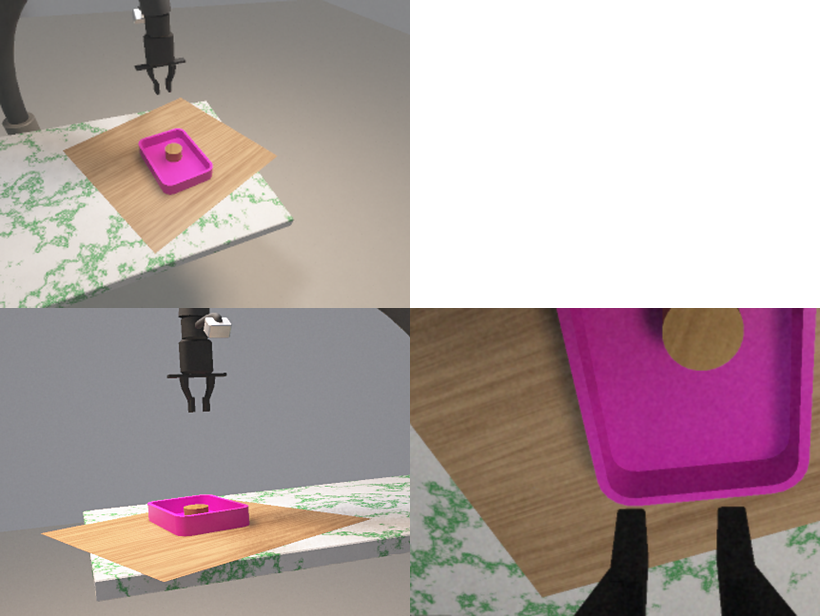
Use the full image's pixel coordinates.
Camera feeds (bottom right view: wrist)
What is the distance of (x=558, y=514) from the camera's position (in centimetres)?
44.4

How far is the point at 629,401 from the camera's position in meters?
0.377

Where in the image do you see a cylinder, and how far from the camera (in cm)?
(701,324), 30.8 cm

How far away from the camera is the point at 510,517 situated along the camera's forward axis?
450 mm

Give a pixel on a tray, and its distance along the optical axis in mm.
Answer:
[626,362], 360 mm

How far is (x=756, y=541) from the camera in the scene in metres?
0.448

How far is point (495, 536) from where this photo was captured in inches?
18.20

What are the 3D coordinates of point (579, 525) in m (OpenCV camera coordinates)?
(-0.029, 0.052, 0.450)

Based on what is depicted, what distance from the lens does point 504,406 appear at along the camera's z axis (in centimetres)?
39.0

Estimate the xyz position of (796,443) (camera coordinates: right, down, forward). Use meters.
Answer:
(0.123, -0.013, 0.358)

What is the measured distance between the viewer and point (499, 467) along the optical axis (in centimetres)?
42.1

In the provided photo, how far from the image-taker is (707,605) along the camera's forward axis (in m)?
0.497
